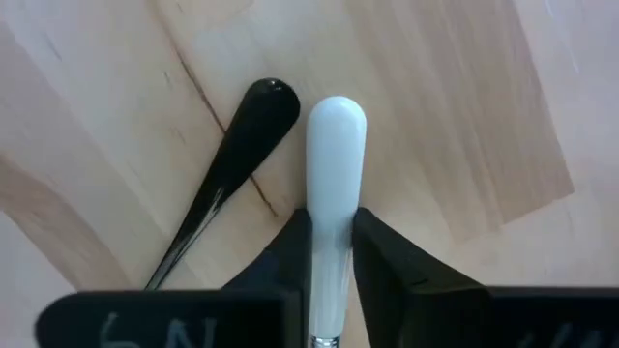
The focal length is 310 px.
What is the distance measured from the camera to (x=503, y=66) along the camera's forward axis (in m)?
0.081

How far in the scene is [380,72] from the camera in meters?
0.079

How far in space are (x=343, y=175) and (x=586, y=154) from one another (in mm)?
71

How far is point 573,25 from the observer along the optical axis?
0.259 ft

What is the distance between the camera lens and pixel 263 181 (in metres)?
0.090

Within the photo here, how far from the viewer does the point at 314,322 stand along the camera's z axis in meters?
0.108

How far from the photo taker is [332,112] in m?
0.082

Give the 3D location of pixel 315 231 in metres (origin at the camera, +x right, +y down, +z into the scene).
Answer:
(0.003, 0.018, 0.096)

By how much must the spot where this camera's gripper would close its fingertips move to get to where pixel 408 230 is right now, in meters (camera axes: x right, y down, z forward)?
(0.020, -0.001, -0.016)

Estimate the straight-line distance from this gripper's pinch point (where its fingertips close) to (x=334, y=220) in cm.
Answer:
1.5

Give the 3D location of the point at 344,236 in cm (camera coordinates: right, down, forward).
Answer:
(1.2, 2.0, 9.7)

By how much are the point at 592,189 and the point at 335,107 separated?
0.270 ft

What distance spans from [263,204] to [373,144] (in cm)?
3.6

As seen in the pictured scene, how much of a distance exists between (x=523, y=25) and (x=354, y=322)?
0.106 m

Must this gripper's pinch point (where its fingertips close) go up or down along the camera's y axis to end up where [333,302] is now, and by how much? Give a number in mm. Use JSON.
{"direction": "down", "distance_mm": 25}

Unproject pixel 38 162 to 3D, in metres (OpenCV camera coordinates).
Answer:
(-0.069, -0.002, 0.079)

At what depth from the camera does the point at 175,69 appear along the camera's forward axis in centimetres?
7.5

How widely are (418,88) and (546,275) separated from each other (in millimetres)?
77

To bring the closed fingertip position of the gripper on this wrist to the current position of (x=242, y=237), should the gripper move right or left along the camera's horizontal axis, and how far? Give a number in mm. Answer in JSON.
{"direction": "left", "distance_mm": 30}

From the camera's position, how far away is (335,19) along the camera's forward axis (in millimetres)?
75

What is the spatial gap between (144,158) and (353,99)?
0.056 meters

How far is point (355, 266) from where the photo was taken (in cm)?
9.4
